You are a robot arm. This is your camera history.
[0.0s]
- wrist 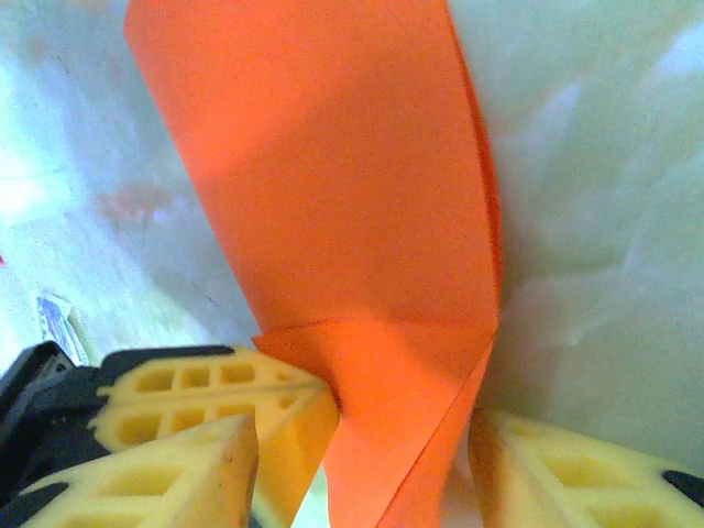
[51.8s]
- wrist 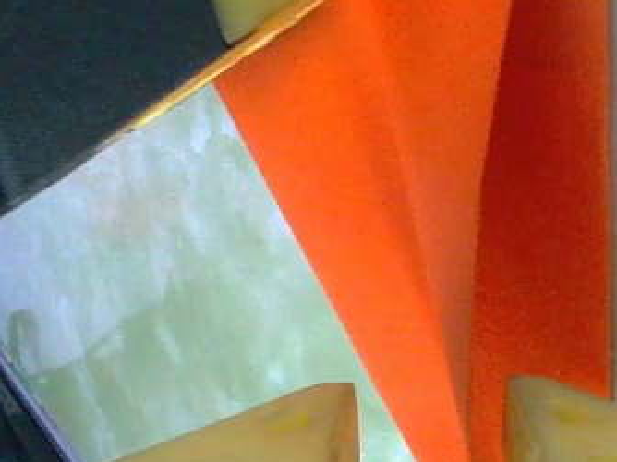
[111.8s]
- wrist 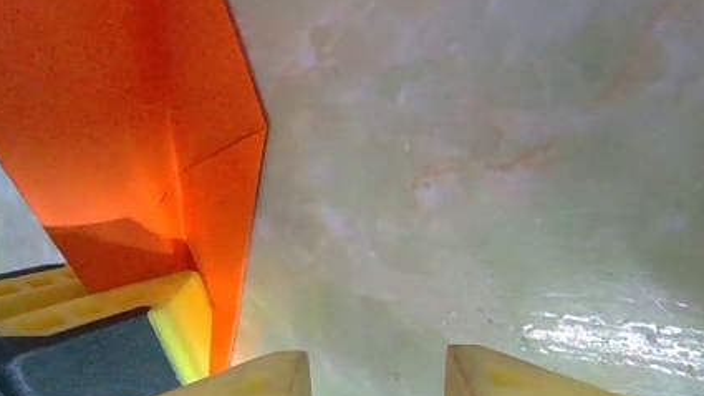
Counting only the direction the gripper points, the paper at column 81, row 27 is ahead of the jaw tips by ten centimetres.
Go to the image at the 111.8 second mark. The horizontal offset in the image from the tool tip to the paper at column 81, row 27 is eight centimetres left.
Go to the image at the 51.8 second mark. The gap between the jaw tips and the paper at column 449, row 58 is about five centimetres.
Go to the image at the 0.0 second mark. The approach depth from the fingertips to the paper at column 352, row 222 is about three centimetres.
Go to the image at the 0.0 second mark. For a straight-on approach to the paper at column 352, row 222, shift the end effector zero centimetres left and four centimetres up.
